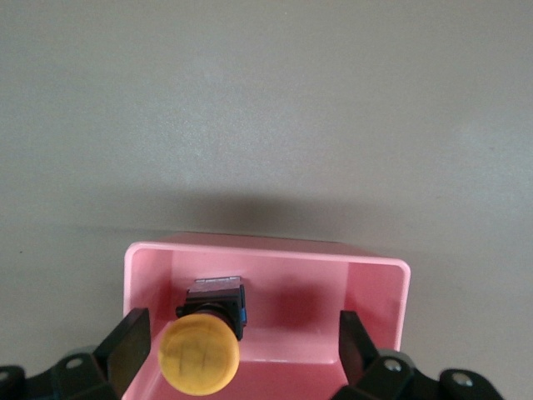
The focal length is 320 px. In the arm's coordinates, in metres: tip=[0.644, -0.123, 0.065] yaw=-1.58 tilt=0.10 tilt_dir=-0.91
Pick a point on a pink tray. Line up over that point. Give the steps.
Pink tray: at (266, 250)
Where the gripper would land: (245, 288)
Gap right in the picture ≈ 0.011 m
Gap up in the picture ≈ 0.035 m
Picture right, in the arm's axes = (cos(yaw), sin(yaw)) = (cos(-1.58), sin(-1.58)) = (-0.009, -1.000)
Picture up, in the arm's axes = (-sin(yaw), cos(yaw)) = (1.000, -0.009)
Move = gap right × picture right + gap up × picture up = 0.011 × (-0.009, -1.000) + 0.035 × (1.000, -0.009) = (0.035, -0.011) m
New position = tip + move = (0.644, -0.123) + (0.035, -0.011) = (0.679, -0.134) m
Distance to move = √(0.035² + (-0.011)²) = 0.037 m
Lined up to begin with (within 0.02 m)? 0.037 ≥ 0.02, so no
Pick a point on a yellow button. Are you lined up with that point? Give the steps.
Yellow button: at (200, 355)
Where the gripper would land: (245, 288)
Gap right in the picture ≈ -0.022 m
Gap up in the picture ≈ -0.010 m
Picture right, in the arm's axes = (cos(yaw), sin(yaw)) = (cos(-1.58), sin(-1.58)) = (-0.009, -1.000)
Picture up, in the arm's axes = (-sin(yaw), cos(yaw)) = (1.000, -0.009)
Move = gap right × picture right + gap up × picture up = -0.022 × (-0.009, -1.000) + (-0.010) × (1.000, -0.009) = (-0.010, 0.022) m
New position = tip + move = (0.644, -0.123) + (-0.010, 0.022) = (0.634, -0.101) m
Distance to move = √((-0.010)² + 0.022²) = 0.024 m
Lined up (within 0.02 m)? 0.024 ≥ 0.02, so no
